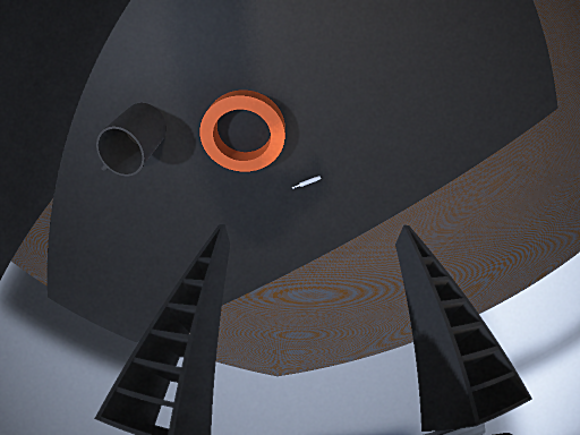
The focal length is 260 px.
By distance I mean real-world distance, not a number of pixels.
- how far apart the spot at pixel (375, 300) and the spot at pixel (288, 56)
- 268.4 cm
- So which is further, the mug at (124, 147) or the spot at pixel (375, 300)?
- The spot at pixel (375, 300)
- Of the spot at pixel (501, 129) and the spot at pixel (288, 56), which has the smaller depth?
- The spot at pixel (288, 56)
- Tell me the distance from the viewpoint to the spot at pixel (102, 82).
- 26.8 cm
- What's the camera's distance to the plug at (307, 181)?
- 39.6 cm
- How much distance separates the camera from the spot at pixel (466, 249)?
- 198.4 cm
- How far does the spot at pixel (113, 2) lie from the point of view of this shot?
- 44.7 cm
